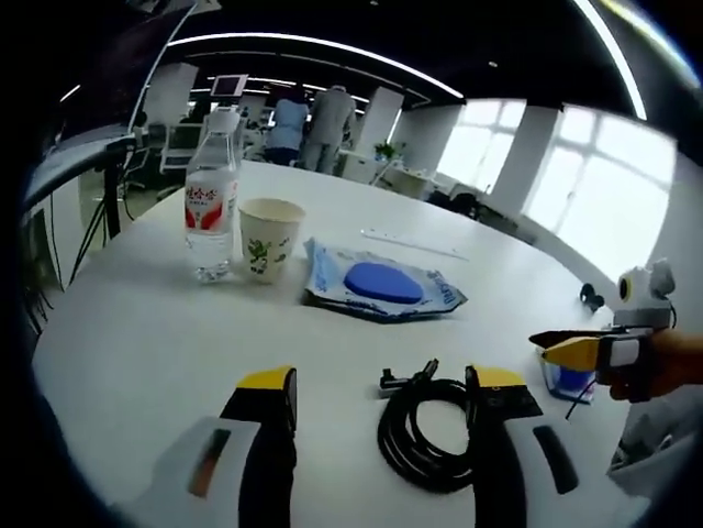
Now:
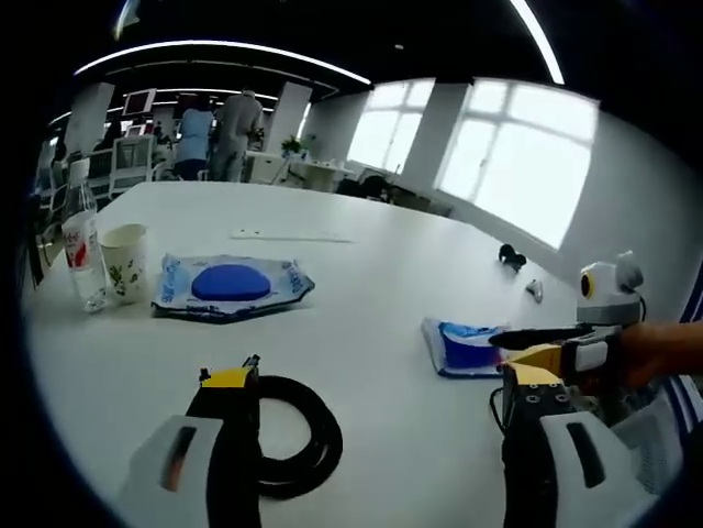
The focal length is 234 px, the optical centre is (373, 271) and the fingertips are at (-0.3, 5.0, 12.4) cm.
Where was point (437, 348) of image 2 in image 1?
[551, 371]
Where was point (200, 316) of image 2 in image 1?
[361, 312]
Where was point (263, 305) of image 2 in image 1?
[422, 310]
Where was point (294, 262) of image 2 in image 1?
[438, 273]
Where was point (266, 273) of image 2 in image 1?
[415, 279]
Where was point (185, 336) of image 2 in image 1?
[343, 331]
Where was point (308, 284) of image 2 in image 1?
[460, 297]
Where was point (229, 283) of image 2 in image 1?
[383, 283]
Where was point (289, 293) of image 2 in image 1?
[441, 302]
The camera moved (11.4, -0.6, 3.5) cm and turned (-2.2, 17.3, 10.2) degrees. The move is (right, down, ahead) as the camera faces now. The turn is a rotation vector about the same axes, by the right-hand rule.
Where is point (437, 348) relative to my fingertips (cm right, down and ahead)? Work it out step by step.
Same point in image 1: (551, 371)
Lens distortion: too large to triangulate
Estimated depth ≈ 28.2 cm
Right of the camera ≈ 8.3 cm
Down from the camera ≈ 9.9 cm
From the fingertips = (right, down, depth) - fingertips = (8.3, 9.9, 28.2) - (-0.3, 5.0, 12.4) = (8.6, 4.9, 15.8) cm
Would closing now pinch that exact spot? no
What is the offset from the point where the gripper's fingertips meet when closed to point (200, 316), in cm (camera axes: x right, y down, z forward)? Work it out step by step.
Same point in image 1: (361, 312)
Lens distortion: too large to triangulate
Estimated depth ≈ 20.7 cm
Right of the camera ≈ -19.6 cm
Down from the camera ≈ 5.0 cm
From the fingertips = (right, down, depth) - fingertips = (-19.6, 5.0, 20.7) - (-0.3, 5.0, 12.4) = (-19.3, 0.0, 8.3) cm
Would closing now pinch that exact spot? no
